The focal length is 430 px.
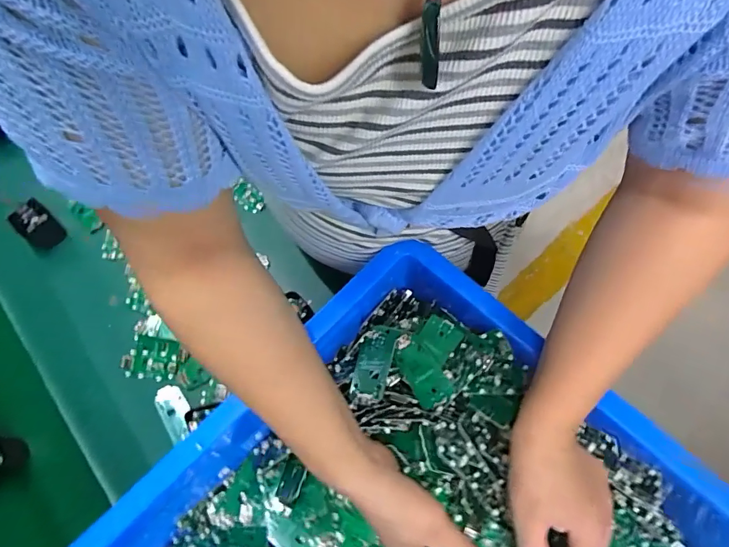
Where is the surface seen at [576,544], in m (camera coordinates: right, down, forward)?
(0.141, 0.180, 0.289)

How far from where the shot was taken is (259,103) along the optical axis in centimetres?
17.8

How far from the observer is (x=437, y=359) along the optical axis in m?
0.372

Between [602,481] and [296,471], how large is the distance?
257mm

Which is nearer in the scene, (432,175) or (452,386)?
(432,175)

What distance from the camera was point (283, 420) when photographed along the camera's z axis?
0.284 m

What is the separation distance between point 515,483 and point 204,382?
35.3 centimetres

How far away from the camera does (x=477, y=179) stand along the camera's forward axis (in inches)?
9.24

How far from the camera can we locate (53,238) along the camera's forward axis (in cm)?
58.2

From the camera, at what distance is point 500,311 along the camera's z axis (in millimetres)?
379

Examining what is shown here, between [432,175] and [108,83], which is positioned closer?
[108,83]

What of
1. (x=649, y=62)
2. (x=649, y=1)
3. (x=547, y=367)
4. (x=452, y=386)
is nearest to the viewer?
(x=649, y=1)

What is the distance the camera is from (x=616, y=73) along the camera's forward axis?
0.571ft

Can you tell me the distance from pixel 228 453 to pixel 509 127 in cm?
37.6

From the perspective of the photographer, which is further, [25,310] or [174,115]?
[25,310]

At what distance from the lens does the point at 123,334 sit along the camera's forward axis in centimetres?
52.4

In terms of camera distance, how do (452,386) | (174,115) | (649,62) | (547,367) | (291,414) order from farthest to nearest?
(452,386), (547,367), (291,414), (174,115), (649,62)

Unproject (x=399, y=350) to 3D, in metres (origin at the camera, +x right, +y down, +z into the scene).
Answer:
(0.030, 0.067, 0.381)

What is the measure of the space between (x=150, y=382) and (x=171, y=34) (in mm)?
442

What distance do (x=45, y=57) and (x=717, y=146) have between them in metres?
0.298

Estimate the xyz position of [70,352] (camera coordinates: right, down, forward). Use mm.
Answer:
(-348, 94, 515)

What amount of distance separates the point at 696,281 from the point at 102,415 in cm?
56.1

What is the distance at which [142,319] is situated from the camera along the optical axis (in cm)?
53.0
